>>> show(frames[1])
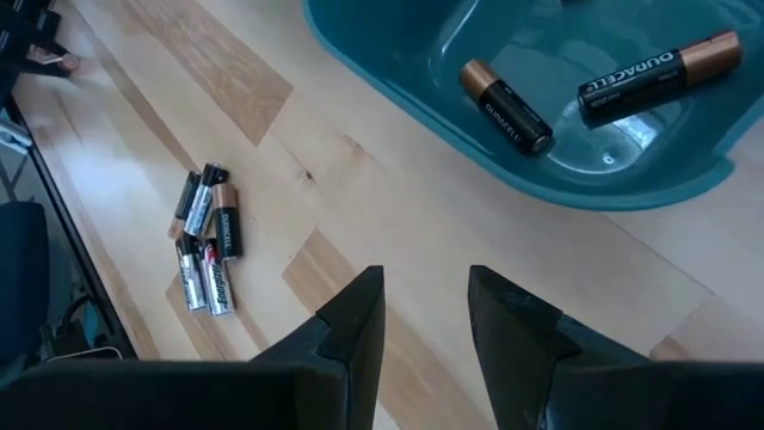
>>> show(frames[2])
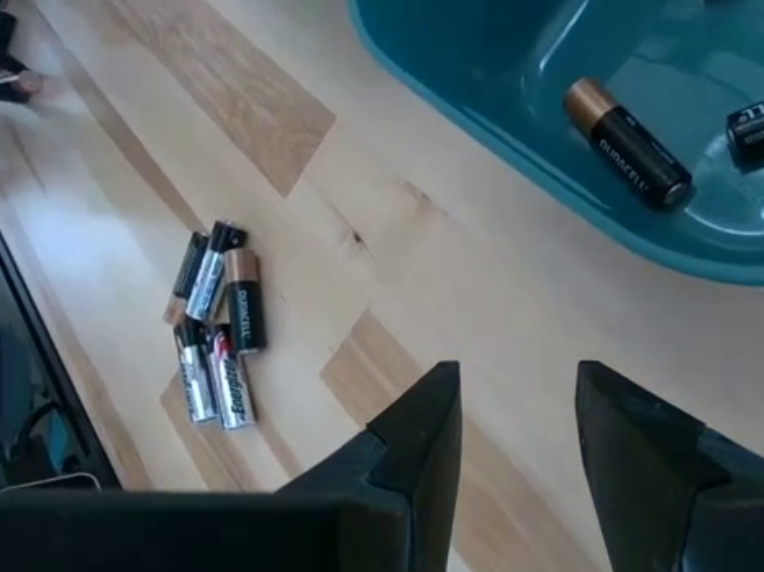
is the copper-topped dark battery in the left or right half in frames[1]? Right
